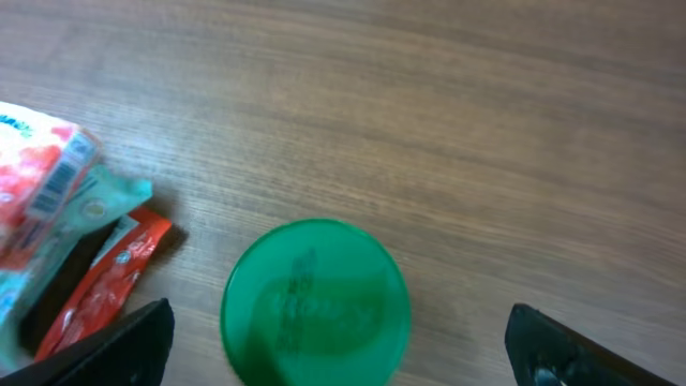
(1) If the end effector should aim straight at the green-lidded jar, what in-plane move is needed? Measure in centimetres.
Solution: 0.8 centimetres left, then 1.9 centimetres down
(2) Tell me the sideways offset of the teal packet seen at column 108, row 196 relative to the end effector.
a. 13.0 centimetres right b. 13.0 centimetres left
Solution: b.
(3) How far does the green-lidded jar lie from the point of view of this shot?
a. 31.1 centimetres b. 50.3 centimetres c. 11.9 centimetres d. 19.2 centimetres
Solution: c.
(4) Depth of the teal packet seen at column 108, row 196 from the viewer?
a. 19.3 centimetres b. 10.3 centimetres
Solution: a.
